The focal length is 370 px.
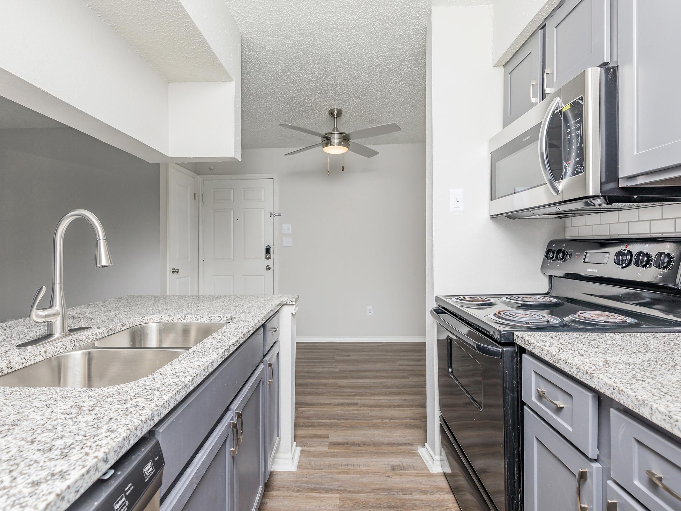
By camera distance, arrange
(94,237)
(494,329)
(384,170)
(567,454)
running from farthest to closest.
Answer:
(384,170) → (94,237) → (494,329) → (567,454)

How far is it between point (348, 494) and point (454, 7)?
2450 millimetres

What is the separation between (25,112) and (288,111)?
7.09ft

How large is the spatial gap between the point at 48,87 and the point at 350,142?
7.37ft

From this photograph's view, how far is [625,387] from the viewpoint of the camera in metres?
0.70

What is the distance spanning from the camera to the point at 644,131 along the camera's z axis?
3.34 feet

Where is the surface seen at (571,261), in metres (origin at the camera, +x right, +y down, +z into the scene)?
(1.06, 0.03, 1.68)

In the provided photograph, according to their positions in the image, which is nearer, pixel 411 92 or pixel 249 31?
pixel 249 31

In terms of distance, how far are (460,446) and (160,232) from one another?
10.9ft

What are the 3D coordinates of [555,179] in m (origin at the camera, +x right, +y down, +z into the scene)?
(0.76, -0.27, 1.29)

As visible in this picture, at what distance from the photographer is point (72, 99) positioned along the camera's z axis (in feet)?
4.39

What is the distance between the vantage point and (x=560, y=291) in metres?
1.78

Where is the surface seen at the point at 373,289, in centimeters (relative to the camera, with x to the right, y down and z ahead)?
(41, 41, 449)

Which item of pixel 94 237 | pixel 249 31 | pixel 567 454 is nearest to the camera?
pixel 567 454

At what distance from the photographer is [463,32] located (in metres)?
1.89

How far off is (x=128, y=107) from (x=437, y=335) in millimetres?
1819

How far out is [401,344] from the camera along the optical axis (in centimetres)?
437

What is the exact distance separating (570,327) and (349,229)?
11.3 ft

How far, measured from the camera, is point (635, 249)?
136 cm

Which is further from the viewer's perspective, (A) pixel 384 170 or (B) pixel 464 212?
(A) pixel 384 170

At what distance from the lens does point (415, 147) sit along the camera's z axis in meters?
4.40

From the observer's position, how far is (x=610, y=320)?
3.90 feet

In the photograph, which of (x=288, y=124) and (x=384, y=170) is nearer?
(x=288, y=124)
